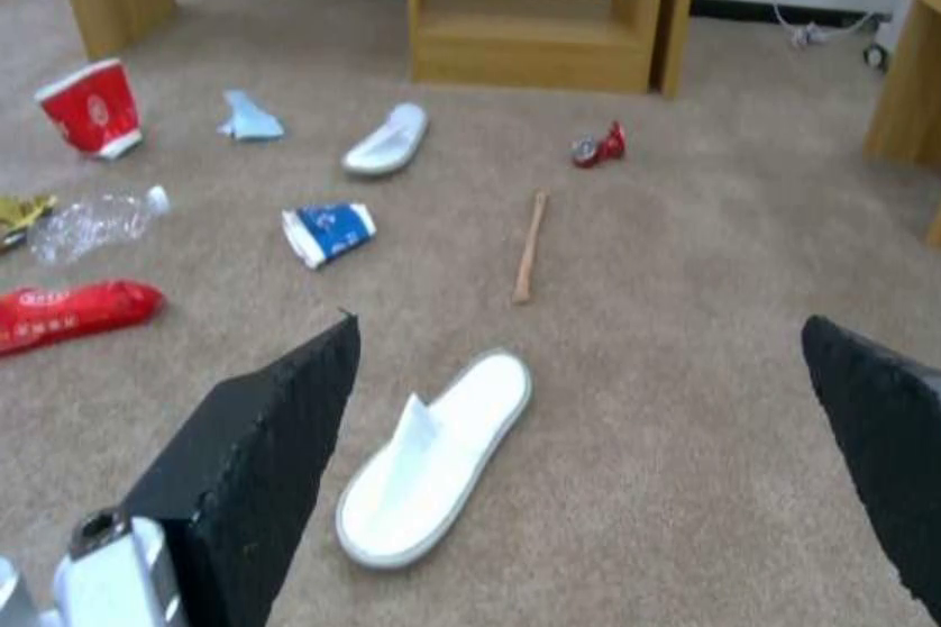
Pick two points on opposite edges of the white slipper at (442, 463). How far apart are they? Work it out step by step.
True size ≈ 9.5 cm
Edge pixels: (395, 430), (475, 486)
Size in pixels = √((475 - 395)² + (486 - 430)²) = 98 px
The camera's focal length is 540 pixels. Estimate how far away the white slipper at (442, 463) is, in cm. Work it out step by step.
Depth = focal length × true size / size in pixels = 540 × 9.5 / 98 = 52.3 cm
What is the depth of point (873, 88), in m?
1.521
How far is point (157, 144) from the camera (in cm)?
97.3
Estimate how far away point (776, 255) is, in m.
0.908
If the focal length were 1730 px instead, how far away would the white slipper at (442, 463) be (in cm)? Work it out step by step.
Depth = focal length × true size / size in pixels = 1730 × 9.5 / 98 = 167.7 cm
